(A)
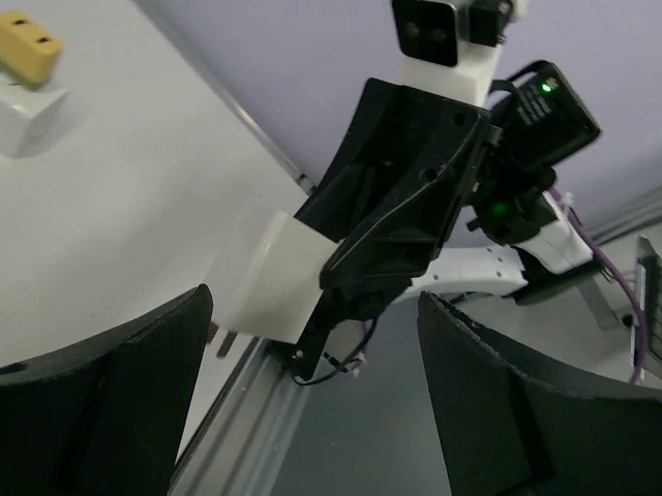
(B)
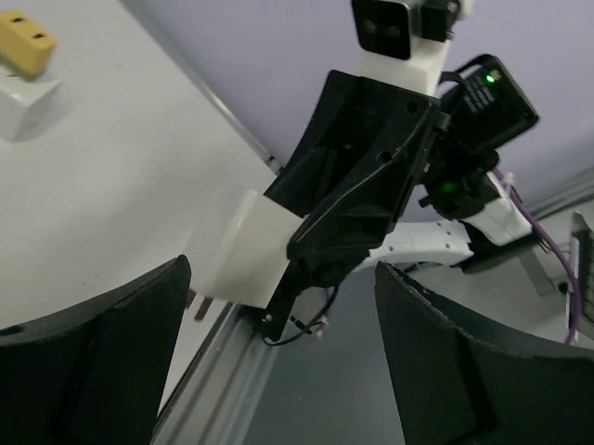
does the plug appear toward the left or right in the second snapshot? Left.
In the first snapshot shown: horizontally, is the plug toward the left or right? Left.
